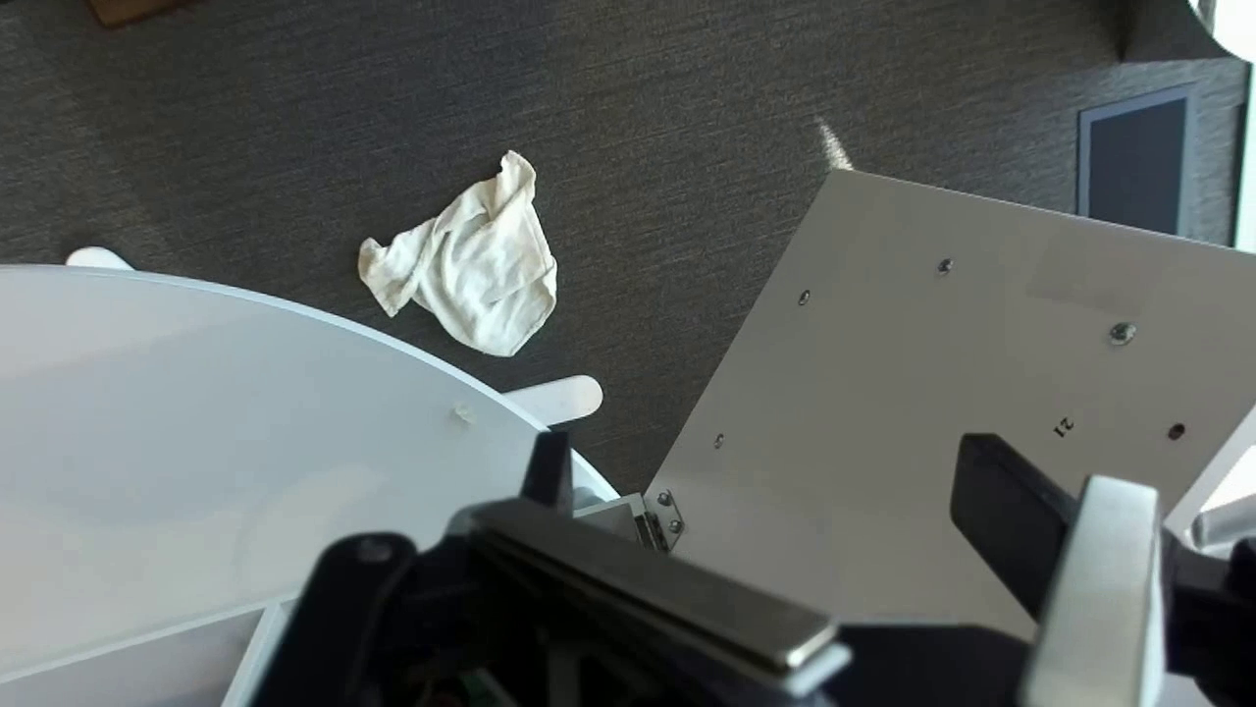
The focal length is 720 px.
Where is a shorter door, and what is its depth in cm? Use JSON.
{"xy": [882, 393], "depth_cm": 32.2}
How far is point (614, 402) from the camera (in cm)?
140.6
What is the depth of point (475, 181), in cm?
121.3
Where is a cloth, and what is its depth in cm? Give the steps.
Location: (481, 260)
Endpoints: (440, 213), (522, 346)
Size in pixels = sqrt((522 - 440)^2 + (346 - 213)^2) = 156 px
True size ≈ 27.3 cm
Depth = focal length * true size / size in pixels = 720 * 27.3 / 156 = 126.0 cm
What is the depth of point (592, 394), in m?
1.388
